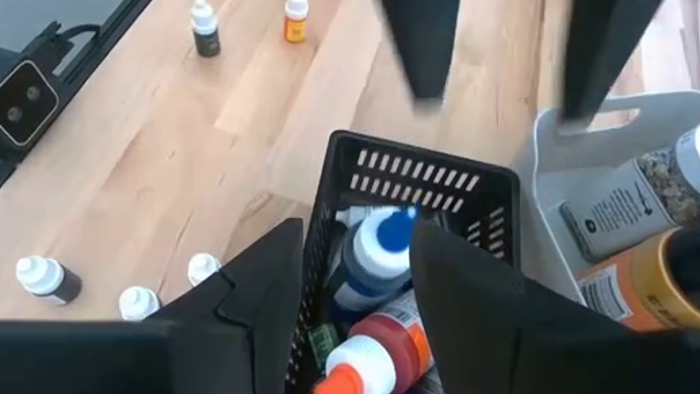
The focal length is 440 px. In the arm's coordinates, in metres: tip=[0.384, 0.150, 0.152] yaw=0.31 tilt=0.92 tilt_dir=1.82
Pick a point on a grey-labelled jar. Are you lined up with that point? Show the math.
Grey-labelled jar: at (631, 203)
Spot straight below the gripper: (319, 338)
Offset right in the picture ~ 0.173 m
Offset up in the picture ~ 0.068 m
Picture right, in the arm's axes = (cos(yaw), sin(yaw)) = (cos(0.31), sin(0.31)) = (0.952, 0.305)
Picture up, in the arm's axes = (-sin(yaw), cos(yaw)) = (-0.305, 0.952)
Move = offset right * picture right + offset up * picture up = 0.173 * (0.952, 0.305) + 0.068 * (-0.305, 0.952) = (0.144, 0.118) m
Target = tip + move = (0.384, 0.150) + (0.144, 0.118) = (0.528, 0.268) m
Length of the move = sqrt(0.144**2 + 0.118**2) = 0.186 m
Lined up (within 0.02 m)? 0.186 >= 0.02, so no
